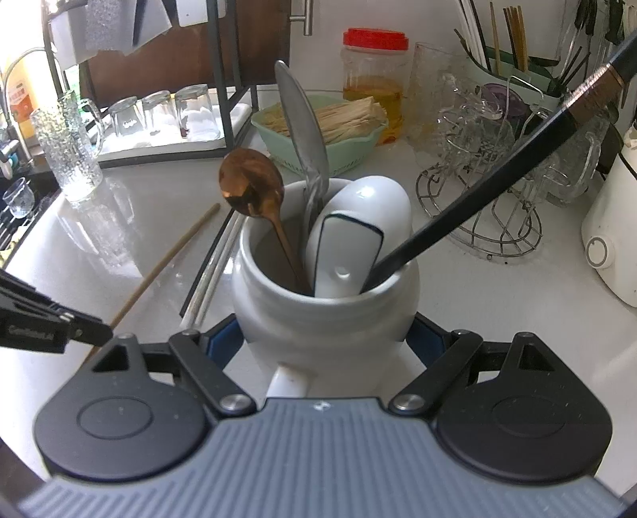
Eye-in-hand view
The point at (295, 252) is how far from the camera?
11.8 cm

Which one's further back, the point at (442, 252) or the point at (158, 51)?
The point at (158, 51)

Quick one: the point at (218, 203) nearer the lens than the point at (413, 40)?
Yep

How far away does the point at (173, 169) sit from the point where this was shot?
35.9 cm

Estimate the camera's range to the point at (258, 286).
9.0 cm

Calculate the distance from the point at (218, 203) to the point at (295, 252).
22.1 cm

Q: distance between the point at (413, 40) and the point at (442, 252)?
33.6 cm

Could you tell me how far apart the point at (258, 286) and the point at (173, 169) really are?
34.7 cm

